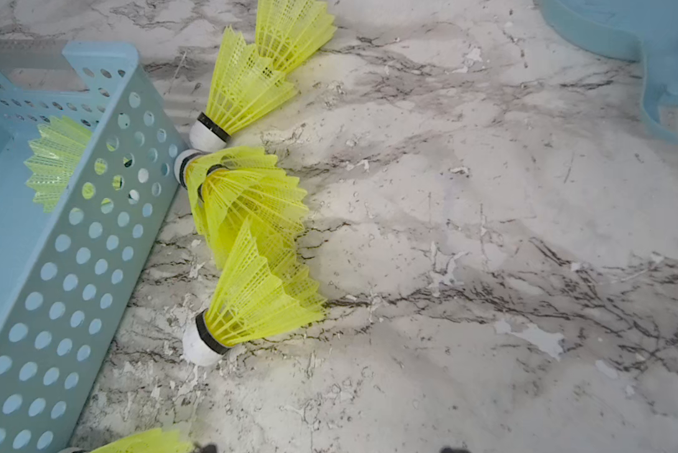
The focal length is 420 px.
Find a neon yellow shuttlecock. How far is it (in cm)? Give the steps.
Pixel: (251, 88)
Opposite edges: (191, 127), (264, 57)
Apparent size = √((264 - 191)² + (127 - 57)²) = 101 px
Actual size ≈ 6.8 cm
Distance = focal length × actual size / apparent size = 420 × 6.8 / 101 = 28.3 cm
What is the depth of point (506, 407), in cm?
20.4
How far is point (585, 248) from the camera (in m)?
0.227
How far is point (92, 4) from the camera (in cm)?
43.5
